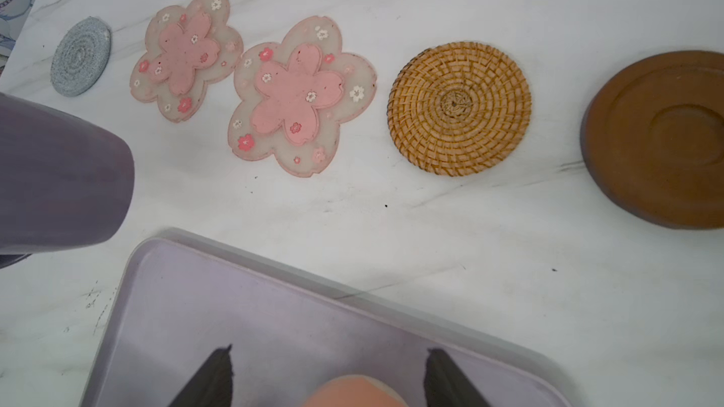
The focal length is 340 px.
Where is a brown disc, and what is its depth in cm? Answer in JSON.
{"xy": [699, 132], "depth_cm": 21.2}
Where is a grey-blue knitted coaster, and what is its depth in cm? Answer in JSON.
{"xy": [81, 57], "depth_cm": 45.5}
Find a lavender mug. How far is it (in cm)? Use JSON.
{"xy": [21, 176], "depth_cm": 17.2}
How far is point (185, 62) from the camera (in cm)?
39.1
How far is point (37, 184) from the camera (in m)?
0.18
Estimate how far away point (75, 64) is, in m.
0.46
